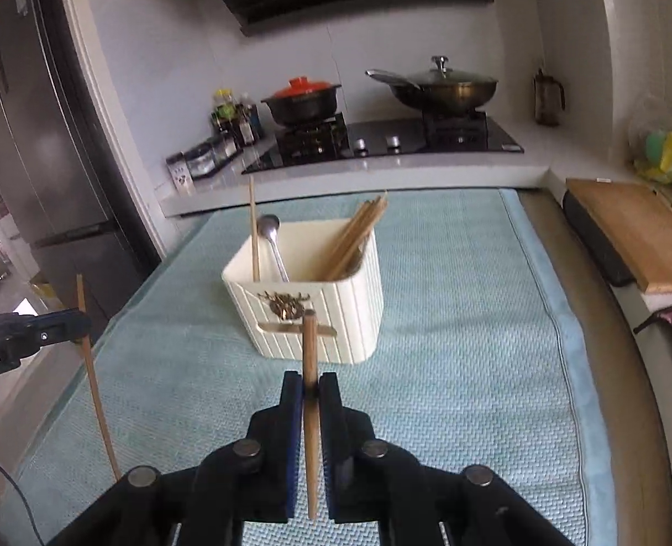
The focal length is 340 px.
Depth of pixel x=365, y=377 from the viewer? ~15.1 inches
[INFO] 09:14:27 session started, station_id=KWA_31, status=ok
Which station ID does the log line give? KWA_31
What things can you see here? I can see a white container, wooden sticks, a spoon, a blue-green cloth, a pot, a wok, a stove, bottles, a wooden board and black grippers.
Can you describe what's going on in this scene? A black gripper is holding a wooden stick upright over a table covered with a blue-green woven cloth. In front of it is a white container with a spoon and wooden sticks inside, and another gripper at the left also holds a stick. Behind the table is a kitchen counter with a stove, cookware and bottles.
